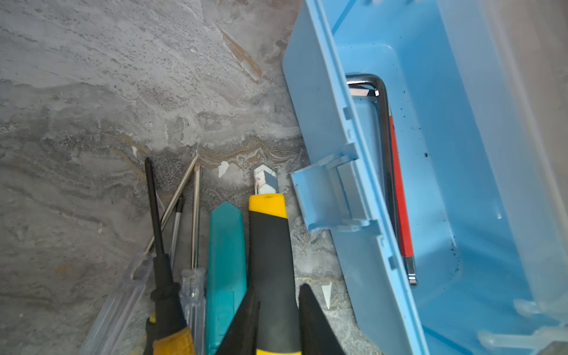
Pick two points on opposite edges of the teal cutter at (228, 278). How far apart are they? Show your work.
True span ~ 2.8 cm
Endpoints: (207, 277), (246, 279)
Span in the image = sqrt((246 - 207)**2 + (279 - 277)**2) = 39 px
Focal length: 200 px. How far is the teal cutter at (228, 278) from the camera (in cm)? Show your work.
Distance = focal length * true span / span in the image = 200 * 2.8 / 39 = 14.4 cm
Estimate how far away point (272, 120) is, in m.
0.175
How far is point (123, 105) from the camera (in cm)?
14.5
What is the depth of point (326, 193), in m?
0.146
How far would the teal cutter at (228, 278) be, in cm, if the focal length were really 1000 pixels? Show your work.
Distance = focal length * true span / span in the image = 1000 * 2.8 / 39 = 71.8 cm
